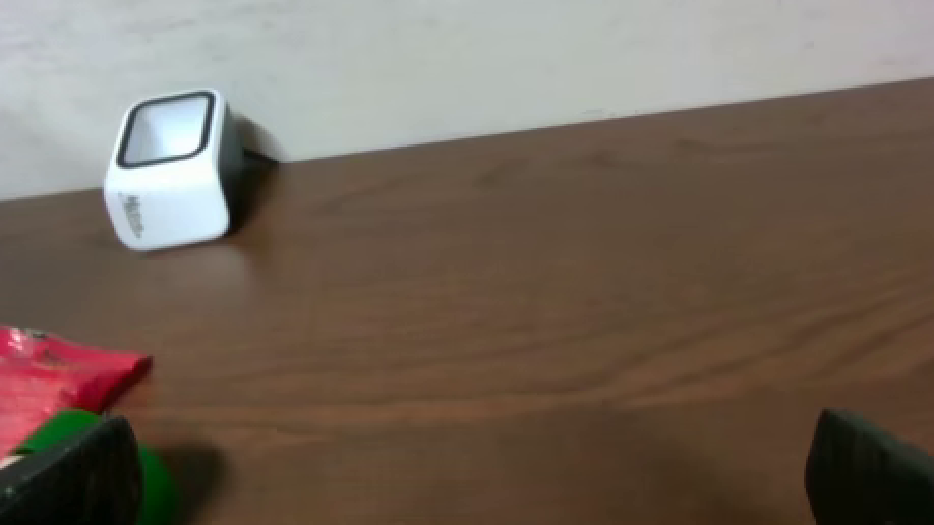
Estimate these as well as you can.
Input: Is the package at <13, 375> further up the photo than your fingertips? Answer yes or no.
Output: Yes.
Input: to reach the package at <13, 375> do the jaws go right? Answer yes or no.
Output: No.
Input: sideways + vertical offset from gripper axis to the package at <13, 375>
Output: Left 23.7 cm, down 13.8 cm.
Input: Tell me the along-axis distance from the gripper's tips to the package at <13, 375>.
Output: About 20.6 cm.
